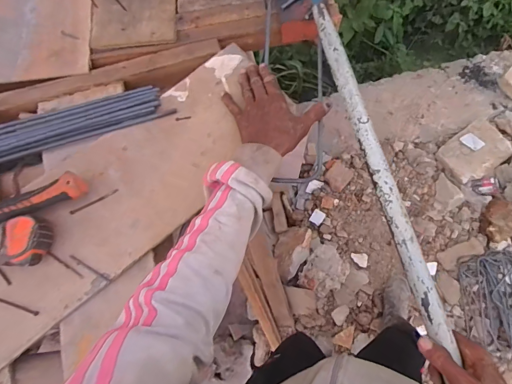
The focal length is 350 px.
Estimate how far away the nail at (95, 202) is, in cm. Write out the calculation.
Endpoints: (69, 213), (118, 190)
True size ≈ 8.2 cm
Size in the image = √((118 − 69)² + (213 − 190)²) = 54 px
Distance from the camera = focal length × true size / size in the image = 350 × 8.2 / 54 = 53.1 cm
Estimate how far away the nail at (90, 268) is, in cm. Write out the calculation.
Endpoints: (69, 256), (110, 280)
True size ≈ 6.9 cm
Size in the image = √((110 − 69)² + (280 − 256)²) = 48 px
Distance from the camera = focal length × true size / size in the image = 350 × 6.9 / 48 = 50.3 cm
